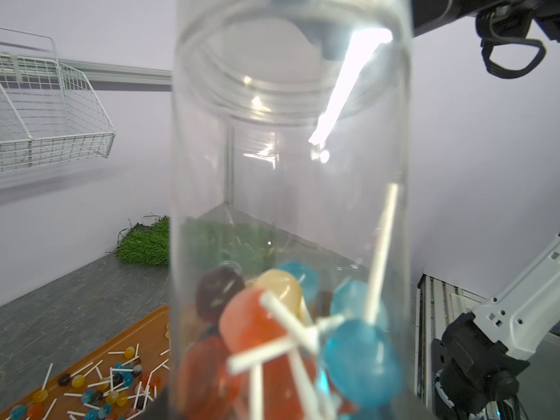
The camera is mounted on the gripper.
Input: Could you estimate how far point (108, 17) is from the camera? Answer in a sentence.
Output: Looking through the camera, point (108, 17) is about 458 mm away.
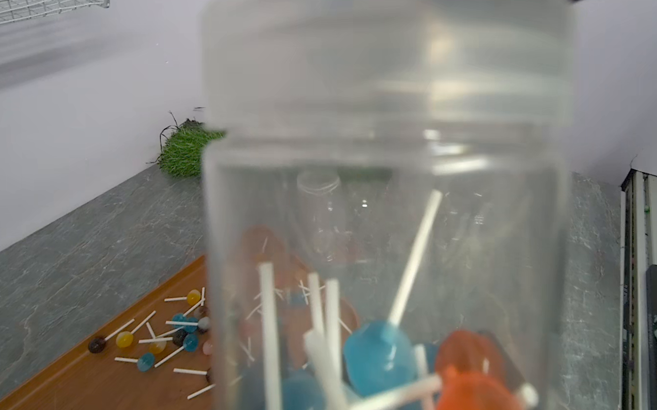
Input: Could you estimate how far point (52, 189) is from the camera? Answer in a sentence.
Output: Looking through the camera, point (52, 189) is about 540 mm away.
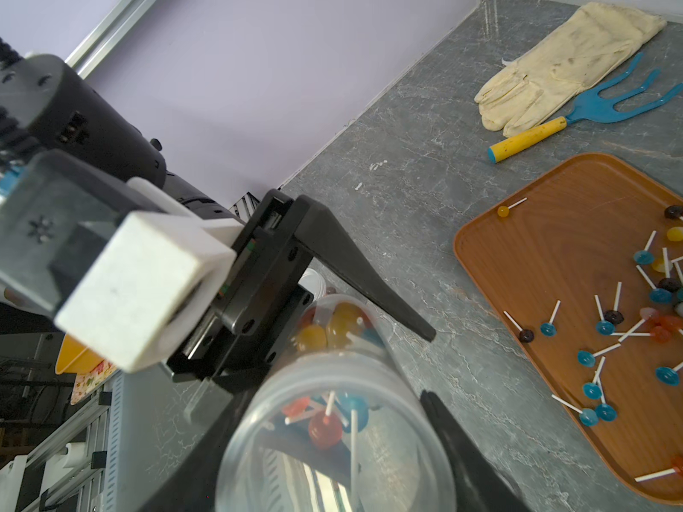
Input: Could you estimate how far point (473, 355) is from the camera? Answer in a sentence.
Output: Looking through the camera, point (473, 355) is about 368 mm away.
